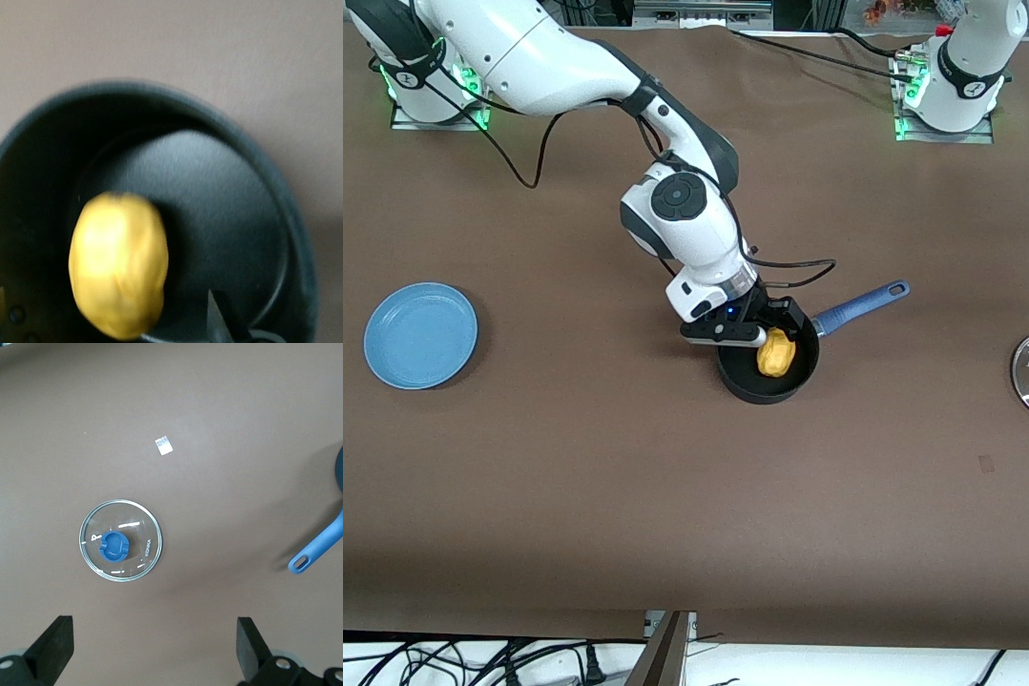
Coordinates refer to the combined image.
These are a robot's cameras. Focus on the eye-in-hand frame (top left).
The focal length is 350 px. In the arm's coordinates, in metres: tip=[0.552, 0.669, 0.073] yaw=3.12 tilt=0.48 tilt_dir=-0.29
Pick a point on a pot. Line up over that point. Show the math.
Pot: at (23, 215)
Spot straight below the gripper: (129, 284)
Gap right in the image ≈ -0.080 m
Gap up in the image ≈ 0.032 m
Image right, in the arm's axes = (cos(yaw), sin(yaw)) = (cos(3.12), sin(3.12)) = (-1.000, 0.022)
Image up, in the arm's axes = (-sin(yaw), cos(yaw)) = (-0.022, -1.000)
Move = gap right * image right + gap up * image up = -0.080 * (-1.000, 0.022) + 0.032 * (-0.022, -1.000) = (0.079, -0.034) m
New position = tip + move = (0.552, 0.669) + (0.079, -0.034) = (0.631, 0.635) m
Length of the move = sqrt(0.079^2 + (-0.034)^2) = 0.086 m
Already lined up (within 0.02 m)? 0.086 >= 0.02, so no
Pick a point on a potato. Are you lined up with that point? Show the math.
Potato: at (118, 264)
Spot straight below the gripper: (129, 284)
Gap right in the image ≈ -0.005 m
Gap up in the image ≈ 0.011 m
Image right, in the arm's axes = (cos(yaw), sin(yaw)) = (cos(3.12), sin(3.12)) = (-1.000, 0.022)
Image up, in the arm's axes = (-sin(yaw), cos(yaw)) = (-0.022, -1.000)
Move = gap right * image right + gap up * image up = -0.005 * (-1.000, 0.022) + 0.011 * (-0.022, -1.000) = (0.005, -0.011) m
New position = tip + move = (0.552, 0.669) + (0.005, -0.011) = (0.557, 0.658) m
Length of the move = sqrt(0.005^2 + (-0.011)^2) = 0.012 m
Lined up (within 0.02 m)? 0.012 < 0.02, so yes
